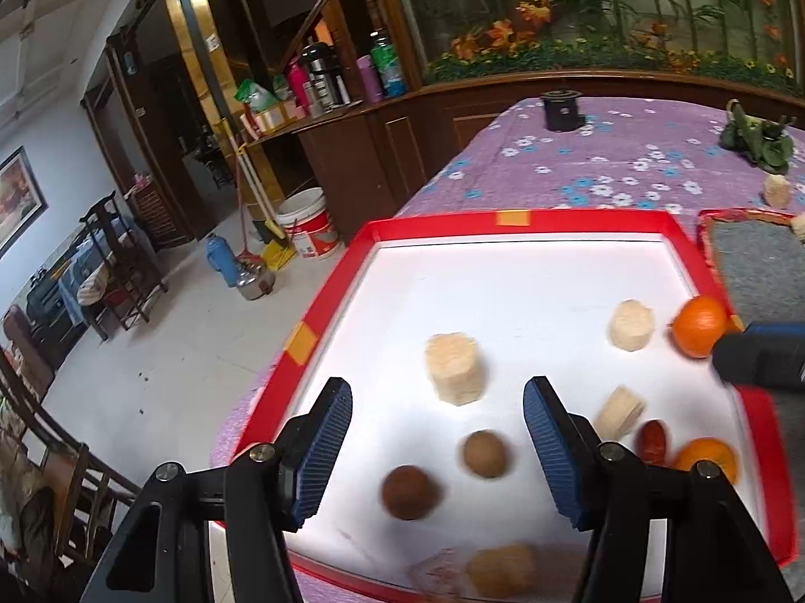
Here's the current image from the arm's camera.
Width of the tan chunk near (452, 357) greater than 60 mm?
no
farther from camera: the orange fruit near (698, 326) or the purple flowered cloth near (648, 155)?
the purple flowered cloth
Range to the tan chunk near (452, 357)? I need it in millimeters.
165 mm
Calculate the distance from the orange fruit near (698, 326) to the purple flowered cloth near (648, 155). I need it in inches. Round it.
14 in
